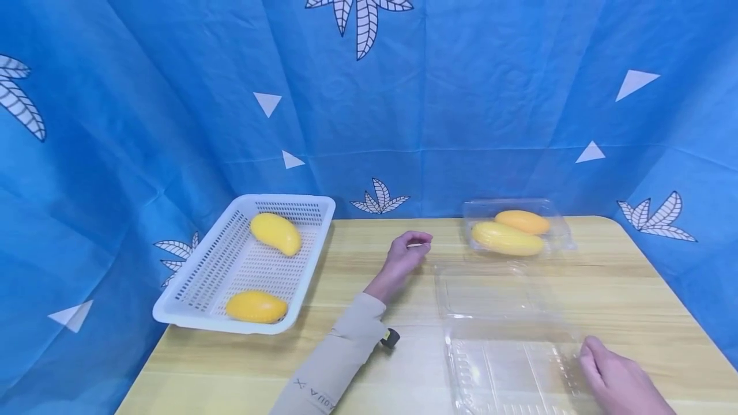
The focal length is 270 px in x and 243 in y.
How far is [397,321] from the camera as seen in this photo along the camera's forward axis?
0.517m

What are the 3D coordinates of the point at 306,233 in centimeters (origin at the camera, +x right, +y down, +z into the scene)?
(-16.9, 7.3, 67.9)

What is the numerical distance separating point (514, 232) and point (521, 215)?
6.1cm

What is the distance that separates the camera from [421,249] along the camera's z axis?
1.658 feet

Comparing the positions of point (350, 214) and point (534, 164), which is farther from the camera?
point (350, 214)

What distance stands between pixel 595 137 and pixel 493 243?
0.954ft

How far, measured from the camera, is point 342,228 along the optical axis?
72.4cm

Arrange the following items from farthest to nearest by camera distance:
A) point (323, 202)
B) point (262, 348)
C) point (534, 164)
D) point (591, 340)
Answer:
point (323, 202), point (534, 164), point (262, 348), point (591, 340)

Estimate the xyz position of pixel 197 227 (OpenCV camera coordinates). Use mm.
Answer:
(-444, 56, 682)

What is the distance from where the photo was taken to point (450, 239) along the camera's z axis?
66.4cm

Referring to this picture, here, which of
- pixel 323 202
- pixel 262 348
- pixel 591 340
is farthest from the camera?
pixel 323 202

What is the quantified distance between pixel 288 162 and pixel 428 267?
41.1 centimetres

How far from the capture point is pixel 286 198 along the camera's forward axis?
68.8cm

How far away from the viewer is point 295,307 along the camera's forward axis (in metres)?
0.467

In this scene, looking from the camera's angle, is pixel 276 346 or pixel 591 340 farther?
pixel 276 346

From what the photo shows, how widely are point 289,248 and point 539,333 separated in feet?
1.797

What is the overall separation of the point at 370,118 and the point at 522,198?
410mm

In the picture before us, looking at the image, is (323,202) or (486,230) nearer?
(486,230)

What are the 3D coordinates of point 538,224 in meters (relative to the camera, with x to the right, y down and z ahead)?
(0.373, 0.043, 0.616)

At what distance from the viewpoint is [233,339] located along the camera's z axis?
0.521 m

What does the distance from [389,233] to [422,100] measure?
370 millimetres

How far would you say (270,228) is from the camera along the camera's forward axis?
2.214 feet

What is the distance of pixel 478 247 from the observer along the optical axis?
0.585 m
